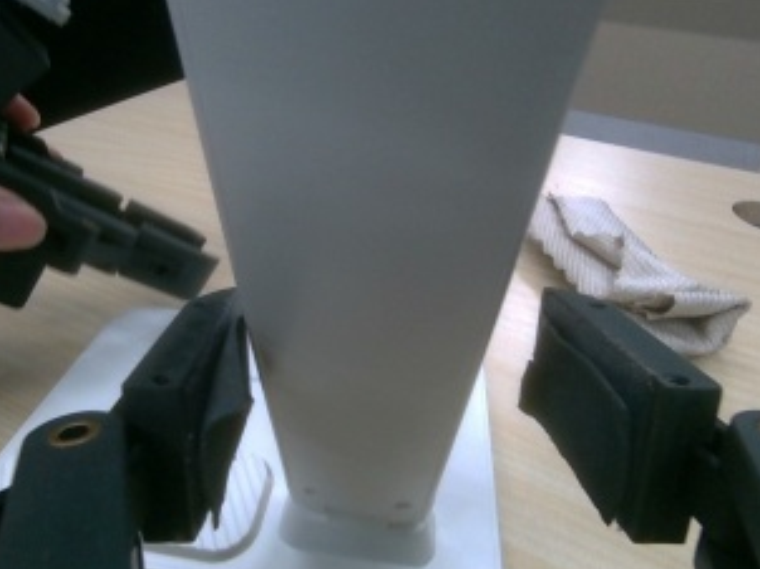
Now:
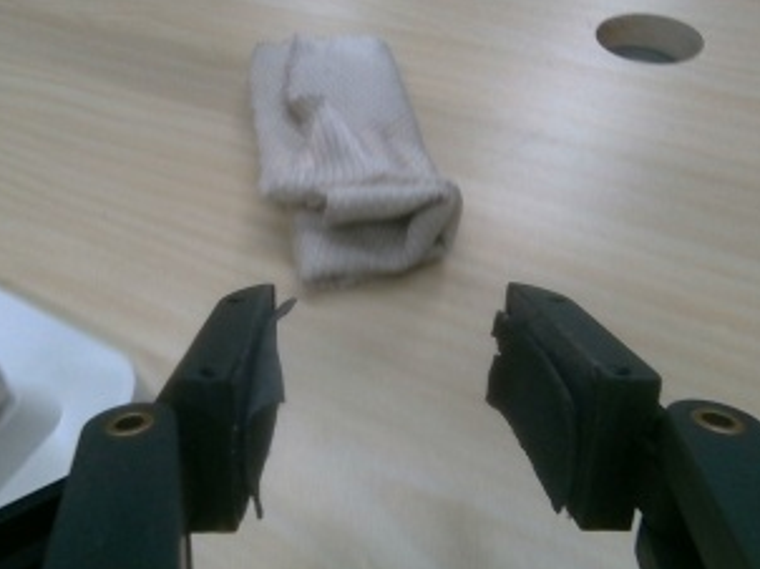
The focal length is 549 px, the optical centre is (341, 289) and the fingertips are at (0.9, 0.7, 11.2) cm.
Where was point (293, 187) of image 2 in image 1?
[633, 290]
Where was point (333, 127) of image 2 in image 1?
[638, 253]
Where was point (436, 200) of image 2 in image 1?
[741, 304]
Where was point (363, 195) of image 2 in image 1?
[696, 297]
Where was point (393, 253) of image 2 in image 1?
[700, 341]
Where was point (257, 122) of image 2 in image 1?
[552, 248]
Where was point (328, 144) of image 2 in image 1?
[640, 264]
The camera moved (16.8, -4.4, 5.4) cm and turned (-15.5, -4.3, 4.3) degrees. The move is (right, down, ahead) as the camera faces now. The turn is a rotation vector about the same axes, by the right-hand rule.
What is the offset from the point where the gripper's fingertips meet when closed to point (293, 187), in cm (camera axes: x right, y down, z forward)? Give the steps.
Match in image 1: (633, 290)
Lens distortion: small
With the camera's turn undone = (633, 290) rotated by (15.5, 4.3, -4.3) degrees = (696, 108)
Disparity in x = 696 − 293 = 403 px
Pixels from centre = 696 − 341 = 355 px
Depth = (focal length × move right − pixels from centre × move ahead) ÷ disparity = (549 × 16.8 − 355 × 5.4) ÷ 403 = (9223.2 − 1917) ÷ 403 = 7306.2 ÷ 403 = 18.1 cm
Right of the camera = (x − centre x) × depth ÷ focal length = (293 − 341) × 18.1 ÷ 549 = -1.6 cm
Down from the camera = (y − centre y) × depth ÷ focal length = (187 − 289) × 18.1 ÷ 549 = -3.4 cm
From the fingertips = (right, down, depth) − fingertips = (-1.6, -3.4, 18.1) − (0.9, 0.7, 11.2) = (-2.5, -4.1, 6.9) cm
Would the fingertips close on that exact spot? no
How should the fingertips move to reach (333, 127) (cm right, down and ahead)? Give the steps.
Match in image 1: (638, 253)
Lens distortion: small
With the camera's turn undone = (638, 253) rotated by (15.5, 4.3, -4.3) degrees = (706, 65)
Disparity in x = 706 − 333 = 373 px
Pixels from centre = 706 − 341 = 365 px
Depth = (focal length × move right − pixels from centre × move ahead) ÷ disparity = (549 × 16.8 − 365 × 5.4) ÷ 373 = (9223.2 − 1971) ÷ 373 = 7252.2 ÷ 373 = 19.4 cm
Right of the camera = (x − centre x) × depth ÷ focal length = (333 − 341) × 19.4 ÷ 549 = -0.3 cm
Down from the camera = (y − centre y) × depth ÷ focal length = (127 − 289) × 19.4 ÷ 549 = -5.7 cm
From the fingertips = (right, down, depth) − fingertips = (-0.3, -5.7, 19.4) − (0.9, 0.7, 11.2) = (-1.2, -6.4, 8.2) cm
Would the fingertips close on that exact spot? no
